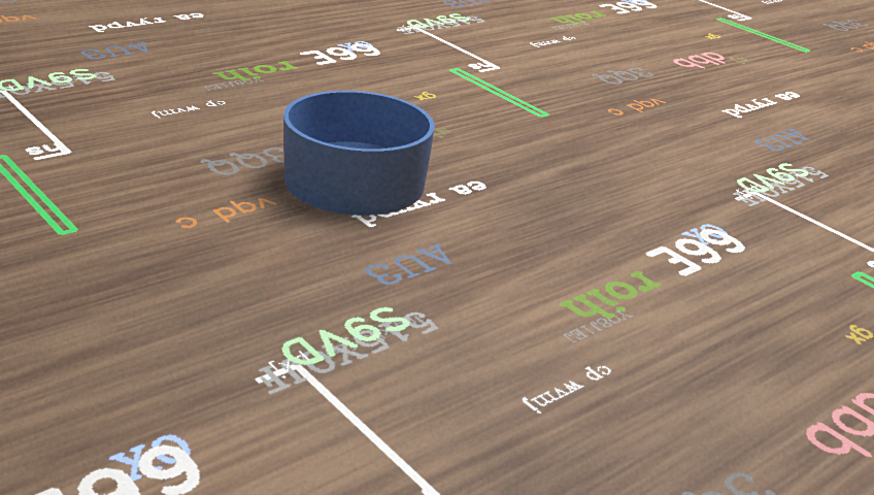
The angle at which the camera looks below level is 30°.
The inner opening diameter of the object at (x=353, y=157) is 4.4 cm.
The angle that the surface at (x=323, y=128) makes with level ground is 87°.
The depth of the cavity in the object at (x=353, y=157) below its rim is 1.7 cm.
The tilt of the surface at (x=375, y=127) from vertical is 3°.
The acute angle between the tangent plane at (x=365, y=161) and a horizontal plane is 89°.
